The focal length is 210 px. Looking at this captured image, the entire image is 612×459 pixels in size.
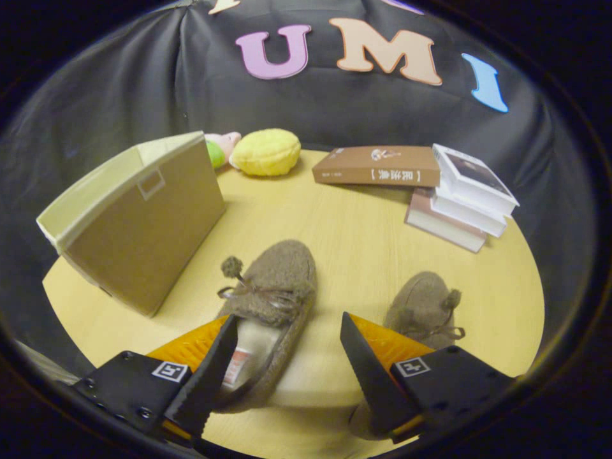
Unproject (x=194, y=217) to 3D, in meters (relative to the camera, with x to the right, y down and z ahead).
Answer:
(-0.169, -0.023, 0.286)

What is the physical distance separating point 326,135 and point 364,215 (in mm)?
481

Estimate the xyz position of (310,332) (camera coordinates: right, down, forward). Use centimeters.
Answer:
(0.7, 13.4, 21.2)

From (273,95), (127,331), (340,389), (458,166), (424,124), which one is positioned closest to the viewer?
(340,389)

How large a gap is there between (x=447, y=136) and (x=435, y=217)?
47.4cm

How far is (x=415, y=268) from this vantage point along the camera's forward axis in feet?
0.90

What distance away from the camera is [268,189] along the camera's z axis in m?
0.43

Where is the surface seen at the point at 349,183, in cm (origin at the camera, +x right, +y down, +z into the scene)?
(9.6, -11.4, 44.2)

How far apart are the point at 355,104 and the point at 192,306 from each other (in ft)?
2.48

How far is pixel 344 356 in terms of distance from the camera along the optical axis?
188mm

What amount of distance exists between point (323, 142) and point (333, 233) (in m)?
0.53

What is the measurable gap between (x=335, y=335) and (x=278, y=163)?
15.04 inches

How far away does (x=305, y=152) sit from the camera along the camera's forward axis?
22.92 inches

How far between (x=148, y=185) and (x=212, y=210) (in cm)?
15.4

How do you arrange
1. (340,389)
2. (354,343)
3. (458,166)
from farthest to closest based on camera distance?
(458,166), (340,389), (354,343)

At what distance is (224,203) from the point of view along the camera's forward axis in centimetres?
39.5

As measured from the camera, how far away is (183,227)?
0.859 feet

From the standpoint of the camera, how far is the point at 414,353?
0.261 feet

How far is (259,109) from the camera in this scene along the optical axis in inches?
26.21

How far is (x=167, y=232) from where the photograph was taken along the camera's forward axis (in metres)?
0.23

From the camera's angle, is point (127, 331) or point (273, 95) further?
point (273, 95)

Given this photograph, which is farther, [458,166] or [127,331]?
[458,166]
